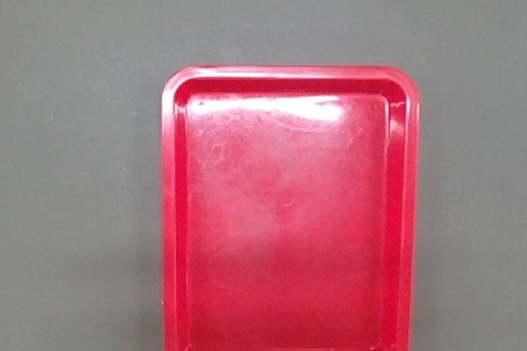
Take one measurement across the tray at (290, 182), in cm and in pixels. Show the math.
Real span ~ 26.1 cm
Edges: (164, 223), (413, 223)
Span in pixels = 413 - 164 = 249 px
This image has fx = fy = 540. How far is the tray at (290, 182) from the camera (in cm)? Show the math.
Distance from the camera = focal length * real span / span in pixels = 540 * 26.1 / 249 = 56.6 cm
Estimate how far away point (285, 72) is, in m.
0.55
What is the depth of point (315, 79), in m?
0.55
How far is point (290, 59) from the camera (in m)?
0.57
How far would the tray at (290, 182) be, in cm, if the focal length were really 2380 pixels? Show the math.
Distance from the camera = focal length * real span / span in pixels = 2380 * 26.1 / 249 = 249.5 cm
